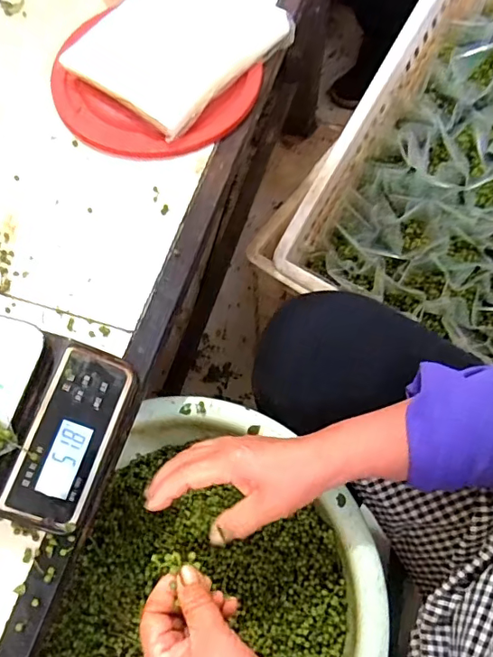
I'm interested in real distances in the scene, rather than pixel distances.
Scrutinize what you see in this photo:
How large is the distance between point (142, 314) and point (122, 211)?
11.7 cm

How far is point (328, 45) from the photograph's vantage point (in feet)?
3.854

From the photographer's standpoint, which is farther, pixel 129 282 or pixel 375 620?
pixel 129 282

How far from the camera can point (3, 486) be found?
1.209 ft

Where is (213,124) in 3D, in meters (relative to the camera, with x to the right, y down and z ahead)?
(-0.037, -0.205, 0.567)

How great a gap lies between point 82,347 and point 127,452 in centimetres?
18.2

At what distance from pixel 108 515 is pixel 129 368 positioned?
19.8cm

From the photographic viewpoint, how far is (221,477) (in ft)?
1.218

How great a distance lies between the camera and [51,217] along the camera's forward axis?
0.530 meters

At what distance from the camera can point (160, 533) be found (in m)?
0.483

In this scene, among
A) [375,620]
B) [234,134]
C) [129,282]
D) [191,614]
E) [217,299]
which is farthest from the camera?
[217,299]

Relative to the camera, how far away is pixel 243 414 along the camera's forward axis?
0.493 m

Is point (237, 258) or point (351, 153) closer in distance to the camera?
point (351, 153)

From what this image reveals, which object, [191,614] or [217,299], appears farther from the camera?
[217,299]

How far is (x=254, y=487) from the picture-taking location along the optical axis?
36.9 centimetres

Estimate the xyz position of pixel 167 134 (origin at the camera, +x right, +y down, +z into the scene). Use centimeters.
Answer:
(-8.4, -19.2, 55.7)

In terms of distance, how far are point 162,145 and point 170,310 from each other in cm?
18.6

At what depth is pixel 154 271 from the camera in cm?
49.7

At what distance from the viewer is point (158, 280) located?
496mm

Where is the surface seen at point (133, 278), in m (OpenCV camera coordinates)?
(-0.110, -0.042, 0.494)

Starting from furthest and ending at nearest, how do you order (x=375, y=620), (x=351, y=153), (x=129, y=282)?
1. (x=351, y=153)
2. (x=129, y=282)
3. (x=375, y=620)

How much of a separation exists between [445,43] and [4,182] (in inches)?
22.10

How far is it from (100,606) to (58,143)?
487 mm
